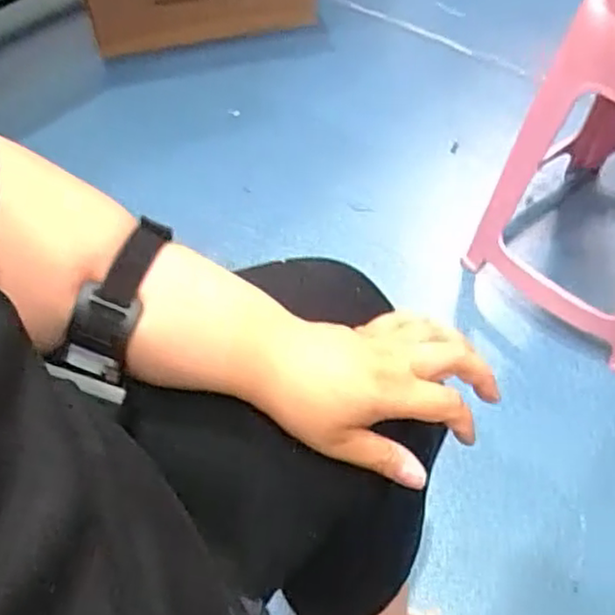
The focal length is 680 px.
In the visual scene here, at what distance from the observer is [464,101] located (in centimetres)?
138.7

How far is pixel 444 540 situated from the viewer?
89.5 cm

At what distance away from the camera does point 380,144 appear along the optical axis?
1.365 metres

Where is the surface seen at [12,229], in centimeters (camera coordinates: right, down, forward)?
(-15.9, -4.2, 35.3)

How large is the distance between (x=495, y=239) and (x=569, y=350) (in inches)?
7.89

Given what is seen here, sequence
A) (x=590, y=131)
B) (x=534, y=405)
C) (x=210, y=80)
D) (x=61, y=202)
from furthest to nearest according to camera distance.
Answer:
1. (x=210, y=80)
2. (x=590, y=131)
3. (x=534, y=405)
4. (x=61, y=202)

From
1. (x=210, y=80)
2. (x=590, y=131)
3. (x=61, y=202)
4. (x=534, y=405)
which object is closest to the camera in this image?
(x=61, y=202)

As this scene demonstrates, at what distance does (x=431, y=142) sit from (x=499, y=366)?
534mm

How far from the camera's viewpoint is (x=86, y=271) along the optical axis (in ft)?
1.214

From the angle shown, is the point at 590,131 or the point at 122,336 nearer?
the point at 122,336

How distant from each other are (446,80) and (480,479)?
856 mm

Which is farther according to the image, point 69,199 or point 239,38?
point 239,38

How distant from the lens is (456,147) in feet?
4.454

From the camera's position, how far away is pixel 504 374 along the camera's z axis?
1.028 metres

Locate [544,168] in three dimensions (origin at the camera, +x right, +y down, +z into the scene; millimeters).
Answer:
(420, -249, 1228)

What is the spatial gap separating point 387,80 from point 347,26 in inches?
7.48

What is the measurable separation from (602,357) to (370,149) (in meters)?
0.599

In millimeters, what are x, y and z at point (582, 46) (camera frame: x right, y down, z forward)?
(329, -315, 829)

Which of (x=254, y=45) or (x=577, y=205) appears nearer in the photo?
(x=577, y=205)

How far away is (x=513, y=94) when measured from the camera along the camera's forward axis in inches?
54.05

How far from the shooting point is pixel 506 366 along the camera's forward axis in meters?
1.038

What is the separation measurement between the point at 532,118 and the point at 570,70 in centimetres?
7.8

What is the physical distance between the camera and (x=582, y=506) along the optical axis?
0.923 meters
